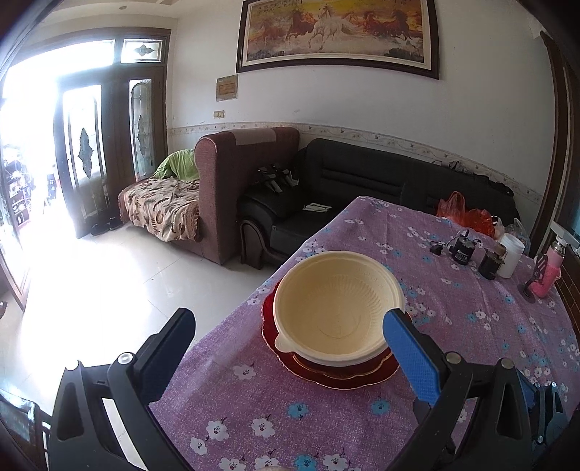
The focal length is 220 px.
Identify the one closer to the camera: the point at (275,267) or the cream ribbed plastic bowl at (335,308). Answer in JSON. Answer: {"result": "cream ribbed plastic bowl at (335,308)"}
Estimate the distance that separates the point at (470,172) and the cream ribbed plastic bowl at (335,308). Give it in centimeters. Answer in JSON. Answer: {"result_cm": 179.2}
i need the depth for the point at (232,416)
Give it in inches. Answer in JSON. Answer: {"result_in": 7.1}
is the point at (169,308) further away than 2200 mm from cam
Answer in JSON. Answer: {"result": false}
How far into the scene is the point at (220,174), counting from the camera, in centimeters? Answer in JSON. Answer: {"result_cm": 121.8}
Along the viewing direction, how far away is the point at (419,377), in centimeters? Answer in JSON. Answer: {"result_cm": 6.4}
